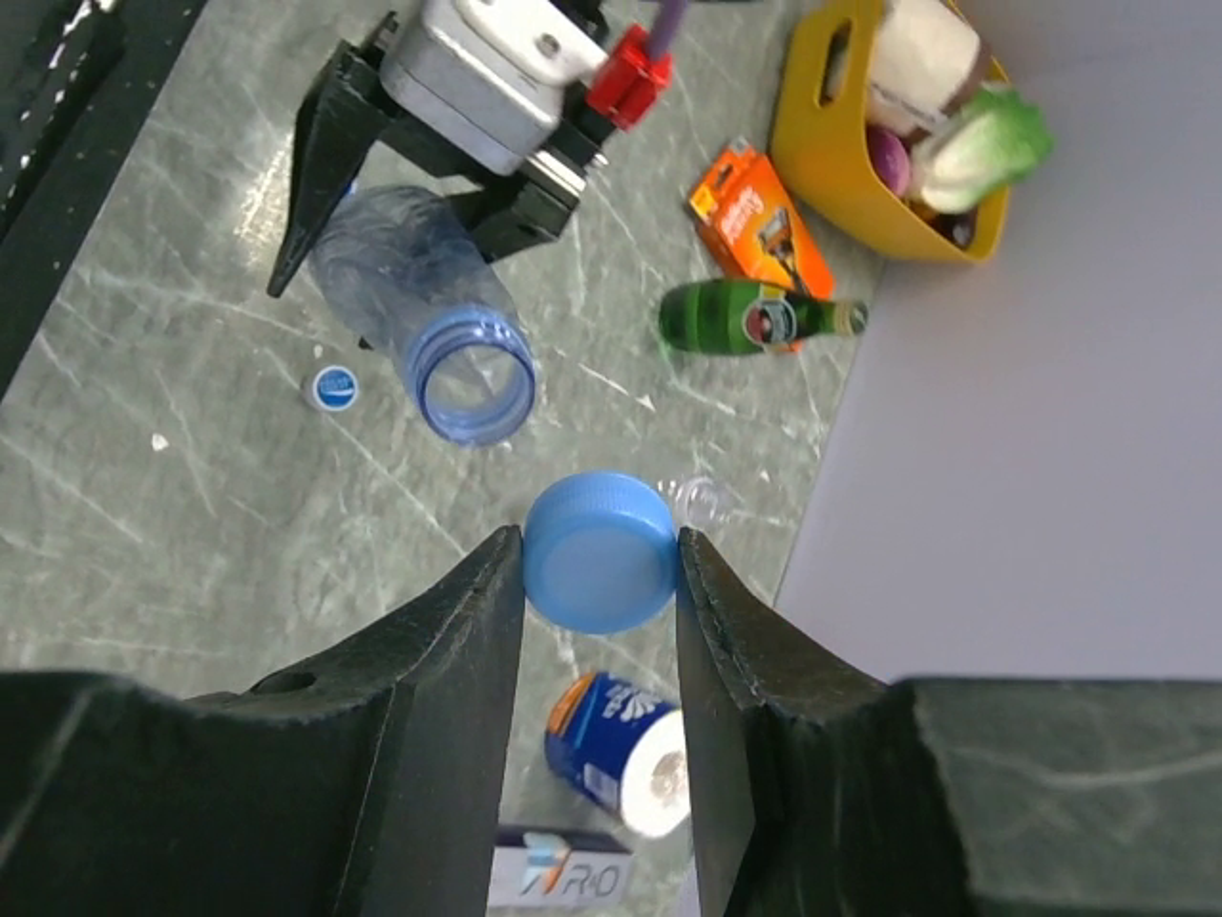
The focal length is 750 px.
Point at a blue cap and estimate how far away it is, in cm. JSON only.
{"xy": [600, 568], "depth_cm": 14.4}
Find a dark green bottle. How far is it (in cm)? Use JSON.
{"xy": [711, 316], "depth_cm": 63.3}
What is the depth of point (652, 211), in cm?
65.9
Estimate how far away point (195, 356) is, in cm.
43.7
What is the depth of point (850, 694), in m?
0.070
